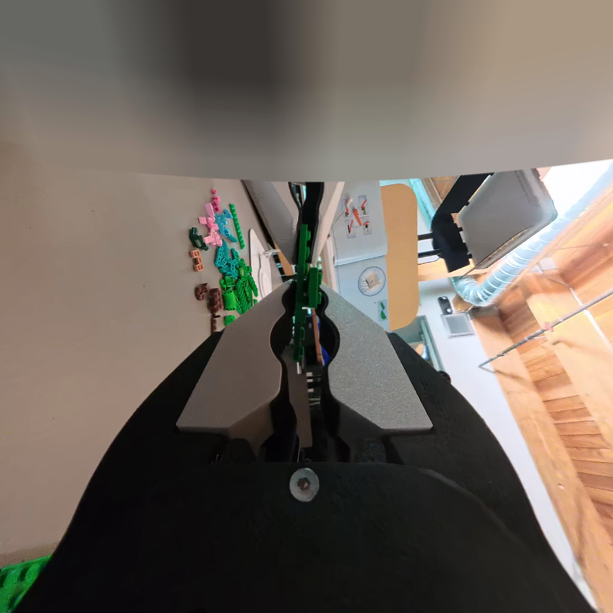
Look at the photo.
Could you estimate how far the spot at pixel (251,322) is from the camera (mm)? I'd estimate 100 mm.
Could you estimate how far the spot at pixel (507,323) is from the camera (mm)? I'd estimate 3798 mm.
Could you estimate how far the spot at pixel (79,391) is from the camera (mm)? I'd estimate 148 mm.
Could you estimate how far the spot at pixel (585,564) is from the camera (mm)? I'd estimate 2661 mm.
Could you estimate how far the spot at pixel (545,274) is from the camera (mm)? I'd estimate 2862 mm.
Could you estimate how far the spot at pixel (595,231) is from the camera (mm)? I'd estimate 2424 mm.
